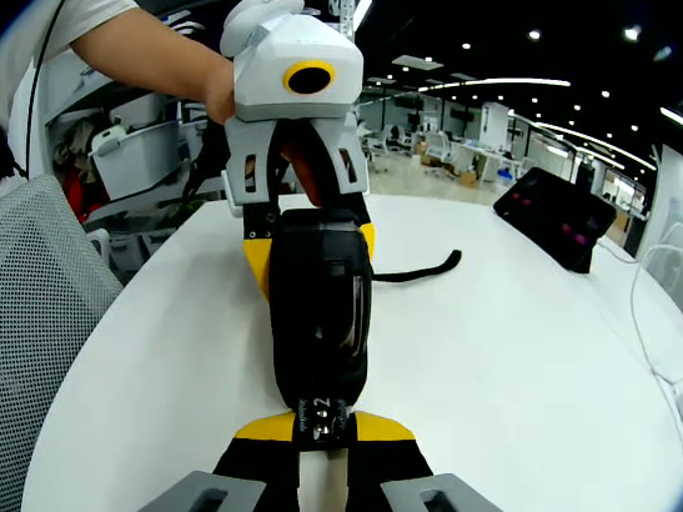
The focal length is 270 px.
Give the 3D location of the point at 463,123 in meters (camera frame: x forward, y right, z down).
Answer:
(4.766, 2.649, -2.918)

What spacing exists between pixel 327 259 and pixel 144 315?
17.8 cm

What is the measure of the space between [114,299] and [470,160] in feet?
15.468

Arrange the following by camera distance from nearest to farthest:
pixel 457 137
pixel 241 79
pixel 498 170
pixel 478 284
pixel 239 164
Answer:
pixel 241 79 → pixel 239 164 → pixel 478 284 → pixel 498 170 → pixel 457 137

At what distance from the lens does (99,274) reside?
184 mm

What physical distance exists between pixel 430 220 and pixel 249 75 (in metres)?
0.311

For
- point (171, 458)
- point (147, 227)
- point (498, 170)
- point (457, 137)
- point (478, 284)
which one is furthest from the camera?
point (457, 137)

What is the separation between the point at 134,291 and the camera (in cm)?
19.6

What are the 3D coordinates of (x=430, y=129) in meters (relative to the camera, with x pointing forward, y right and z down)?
(4.895, 1.872, -2.687)

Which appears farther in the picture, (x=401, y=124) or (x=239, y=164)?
(x=401, y=124)

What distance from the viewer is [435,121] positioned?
4885mm

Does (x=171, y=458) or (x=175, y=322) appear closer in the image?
(x=171, y=458)

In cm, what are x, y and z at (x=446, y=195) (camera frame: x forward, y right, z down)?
(305.5, 130.1, -77.0)

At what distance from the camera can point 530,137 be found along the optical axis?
13.255 feet

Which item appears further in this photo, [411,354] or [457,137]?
[457,137]

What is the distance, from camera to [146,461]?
0.074 meters

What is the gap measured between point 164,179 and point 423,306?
119.4 cm

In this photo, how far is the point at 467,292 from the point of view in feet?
0.720

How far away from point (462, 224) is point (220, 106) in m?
0.345

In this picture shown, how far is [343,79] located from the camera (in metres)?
0.122

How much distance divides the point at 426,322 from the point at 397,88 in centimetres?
597.3

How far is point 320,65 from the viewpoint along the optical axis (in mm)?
110

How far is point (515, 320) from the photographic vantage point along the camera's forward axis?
0.616ft
